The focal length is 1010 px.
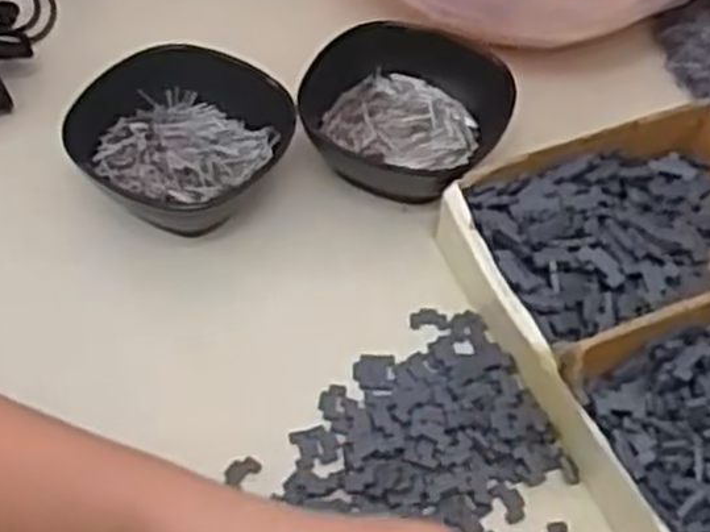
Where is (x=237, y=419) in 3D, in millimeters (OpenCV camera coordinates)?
(-54, 70, 462)

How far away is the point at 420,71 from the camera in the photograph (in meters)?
0.568

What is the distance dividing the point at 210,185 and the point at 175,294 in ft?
0.191

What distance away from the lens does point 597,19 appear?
1.810 ft

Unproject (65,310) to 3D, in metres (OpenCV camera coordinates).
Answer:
(-0.144, 0.022, 0.499)

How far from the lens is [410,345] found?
48.9cm

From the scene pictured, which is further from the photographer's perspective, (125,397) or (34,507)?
(125,397)

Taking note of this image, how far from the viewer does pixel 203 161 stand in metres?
0.520

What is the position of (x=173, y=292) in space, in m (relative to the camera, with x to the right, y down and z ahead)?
(-0.091, 0.014, 0.504)

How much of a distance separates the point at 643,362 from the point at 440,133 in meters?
0.179

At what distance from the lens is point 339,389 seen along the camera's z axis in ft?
1.542

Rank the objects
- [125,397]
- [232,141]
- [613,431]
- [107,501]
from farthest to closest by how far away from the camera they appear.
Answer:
[232,141] > [125,397] > [613,431] > [107,501]

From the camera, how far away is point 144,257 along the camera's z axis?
0.517 metres

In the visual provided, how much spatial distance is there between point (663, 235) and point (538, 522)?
16.7 cm

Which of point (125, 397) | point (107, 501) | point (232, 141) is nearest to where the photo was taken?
point (107, 501)

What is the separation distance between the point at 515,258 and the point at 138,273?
0.621 feet

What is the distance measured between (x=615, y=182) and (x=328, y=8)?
0.274 metres

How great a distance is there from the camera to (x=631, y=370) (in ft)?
1.434

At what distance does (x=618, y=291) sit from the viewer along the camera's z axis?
1.611 feet

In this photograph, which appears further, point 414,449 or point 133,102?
point 133,102

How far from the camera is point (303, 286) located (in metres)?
0.505

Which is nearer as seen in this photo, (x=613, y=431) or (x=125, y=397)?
(x=613, y=431)

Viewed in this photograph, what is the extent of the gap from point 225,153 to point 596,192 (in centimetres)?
19.2
